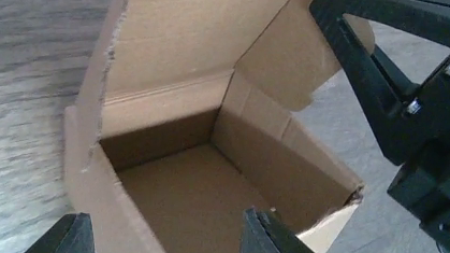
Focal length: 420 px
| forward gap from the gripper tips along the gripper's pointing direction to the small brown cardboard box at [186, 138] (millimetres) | 159 |
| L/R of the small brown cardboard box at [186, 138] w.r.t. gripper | right |
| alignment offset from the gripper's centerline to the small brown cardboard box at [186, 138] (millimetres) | right: 13, then down: 74 |
